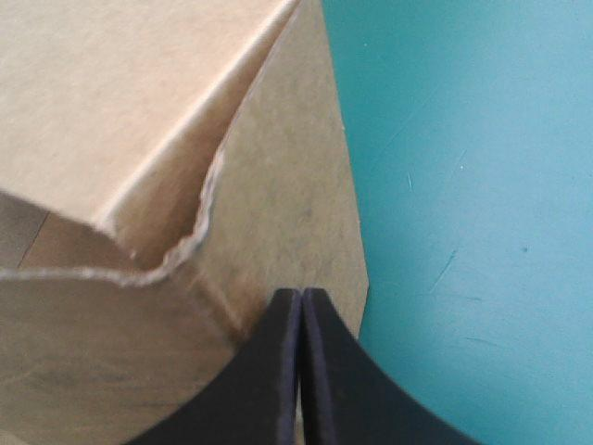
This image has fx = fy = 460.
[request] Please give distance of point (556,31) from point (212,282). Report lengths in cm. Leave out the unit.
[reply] 28.3
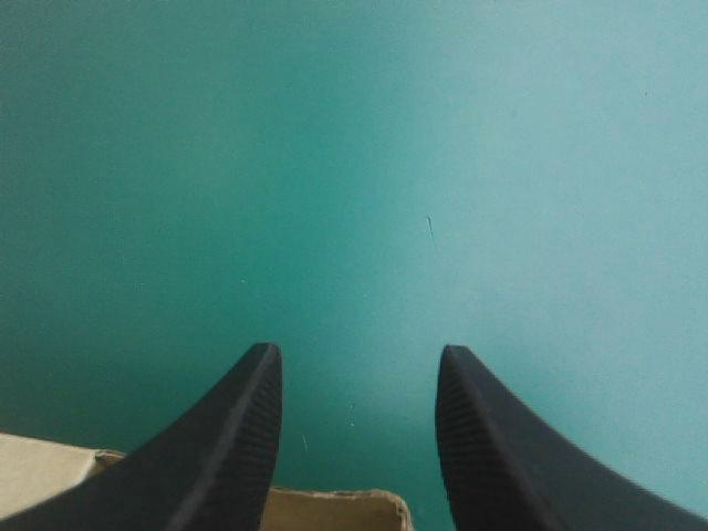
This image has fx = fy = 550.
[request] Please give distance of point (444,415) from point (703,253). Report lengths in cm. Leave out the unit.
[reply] 26.1
